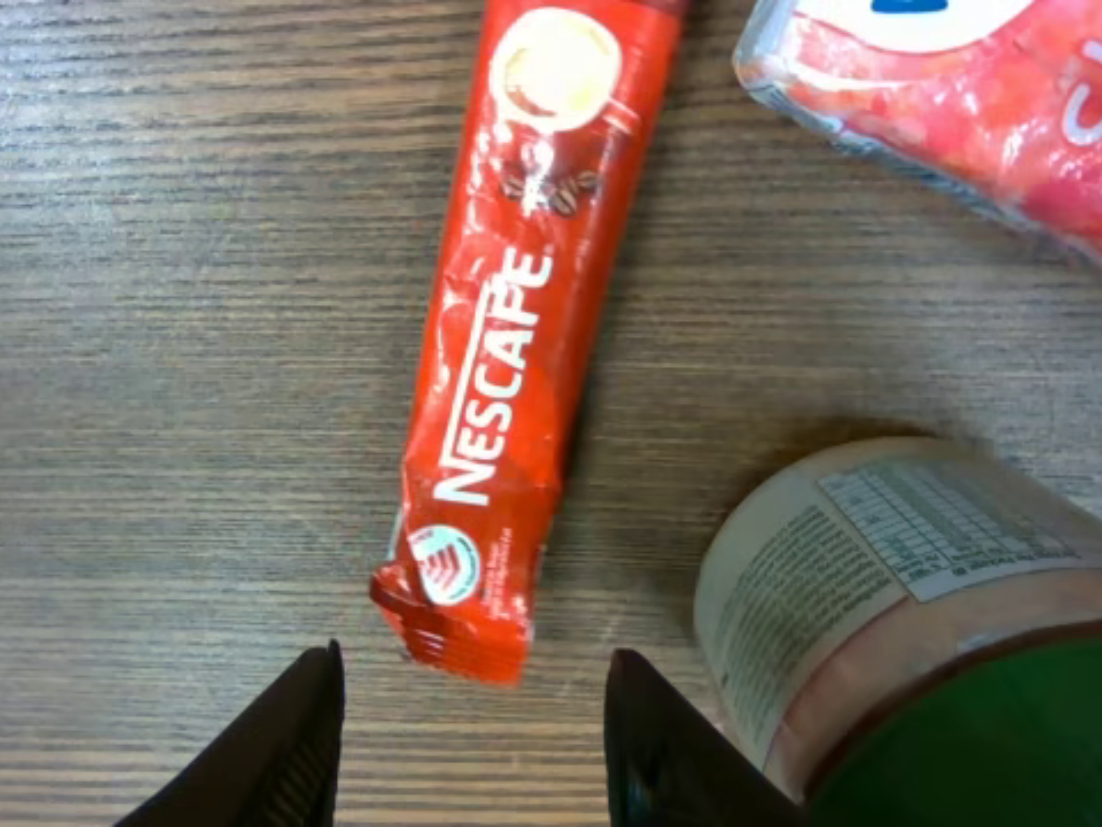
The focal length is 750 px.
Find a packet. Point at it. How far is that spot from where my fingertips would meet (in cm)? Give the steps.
Where the fingertips would meet: pixel (470, 685), depth ≈ 9.5 cm
Packet: pixel (575, 60), depth ≈ 11.0 cm
Ahead = object depth - fingertip depth = 11.0 - 9.5 = 1.5 cm
Right of the fingertips ≈ 1.5 cm
Down from the fingertips ≈ -8.7 cm
Distance = √(ahead² + right² + down²) = √(1.5² + 1.5² + (-8.7)²) = 9.0 cm
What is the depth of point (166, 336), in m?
0.14
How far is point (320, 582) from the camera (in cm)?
15.4
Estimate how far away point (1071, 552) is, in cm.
9.1
